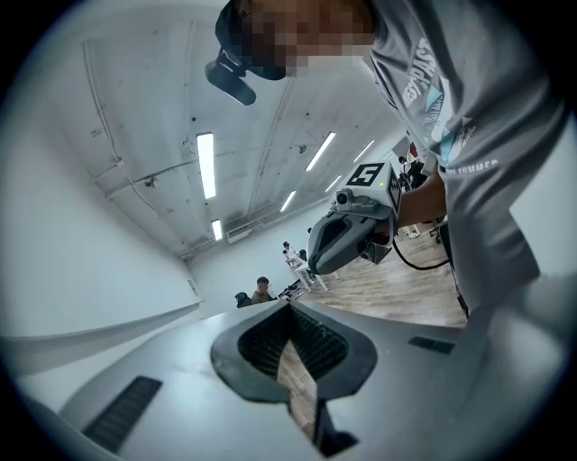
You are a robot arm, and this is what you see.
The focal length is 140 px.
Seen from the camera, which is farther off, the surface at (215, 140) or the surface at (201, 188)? The surface at (201, 188)
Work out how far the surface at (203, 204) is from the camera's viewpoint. About 2.84m
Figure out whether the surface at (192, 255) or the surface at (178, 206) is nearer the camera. The surface at (178, 206)
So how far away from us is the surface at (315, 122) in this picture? About 2.69m
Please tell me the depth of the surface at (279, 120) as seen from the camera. About 2.19m
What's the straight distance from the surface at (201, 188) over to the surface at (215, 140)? About 1.05m
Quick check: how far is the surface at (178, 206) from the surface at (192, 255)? About 2.26m
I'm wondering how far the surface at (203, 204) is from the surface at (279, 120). About 2.45m
